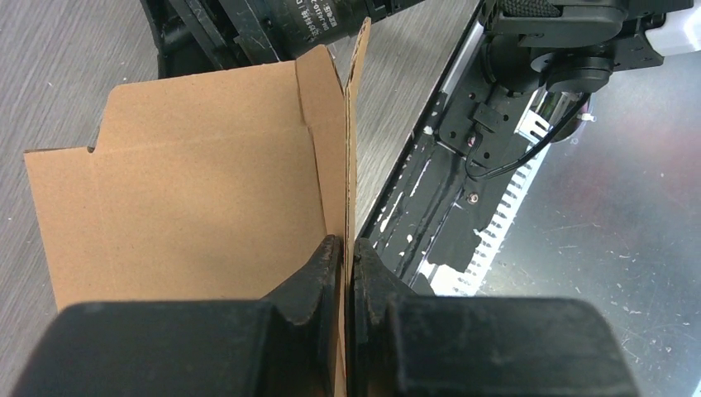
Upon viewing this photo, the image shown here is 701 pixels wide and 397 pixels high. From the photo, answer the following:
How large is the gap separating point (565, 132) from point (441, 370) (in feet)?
1.318

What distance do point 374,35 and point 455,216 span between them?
0.181 meters

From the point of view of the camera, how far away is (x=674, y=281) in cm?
41.1

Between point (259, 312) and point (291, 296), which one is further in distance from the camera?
point (291, 296)

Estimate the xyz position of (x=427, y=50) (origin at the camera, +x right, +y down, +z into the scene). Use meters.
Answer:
(0.071, -0.137, 0.325)

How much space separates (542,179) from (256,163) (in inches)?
12.28

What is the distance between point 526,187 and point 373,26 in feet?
0.706

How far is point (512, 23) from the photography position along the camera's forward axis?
0.177 metres

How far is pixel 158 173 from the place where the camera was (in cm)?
17.2

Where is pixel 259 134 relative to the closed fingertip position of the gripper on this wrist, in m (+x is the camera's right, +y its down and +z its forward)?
(-0.038, -0.047, 0.010)

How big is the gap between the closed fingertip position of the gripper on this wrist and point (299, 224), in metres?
0.022

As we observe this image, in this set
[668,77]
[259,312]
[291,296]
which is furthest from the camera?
[668,77]

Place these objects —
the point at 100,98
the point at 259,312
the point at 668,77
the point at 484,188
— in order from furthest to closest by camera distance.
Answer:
1. the point at 668,77
2. the point at 484,188
3. the point at 100,98
4. the point at 259,312

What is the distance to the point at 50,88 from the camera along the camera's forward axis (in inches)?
10.46

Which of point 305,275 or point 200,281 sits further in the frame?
point 200,281

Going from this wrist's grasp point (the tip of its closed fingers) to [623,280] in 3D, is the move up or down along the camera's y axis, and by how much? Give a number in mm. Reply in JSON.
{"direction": "down", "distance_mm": 72}

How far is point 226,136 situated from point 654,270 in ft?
1.583

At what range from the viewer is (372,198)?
1.077 feet

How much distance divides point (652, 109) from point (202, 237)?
46.3 centimetres

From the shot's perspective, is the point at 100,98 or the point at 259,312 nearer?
the point at 259,312

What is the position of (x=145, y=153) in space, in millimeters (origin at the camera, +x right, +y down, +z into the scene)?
(-100, -23, 173)

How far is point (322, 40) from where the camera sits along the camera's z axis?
0.591 feet

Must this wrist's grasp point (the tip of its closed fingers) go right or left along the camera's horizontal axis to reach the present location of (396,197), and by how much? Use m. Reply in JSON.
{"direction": "right", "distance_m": 0.045}

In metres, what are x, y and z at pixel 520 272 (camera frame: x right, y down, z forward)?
(0.176, 0.074, 0.367)

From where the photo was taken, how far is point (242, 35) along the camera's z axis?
0.163 m

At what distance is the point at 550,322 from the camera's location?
32 mm

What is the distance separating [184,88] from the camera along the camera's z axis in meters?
0.168
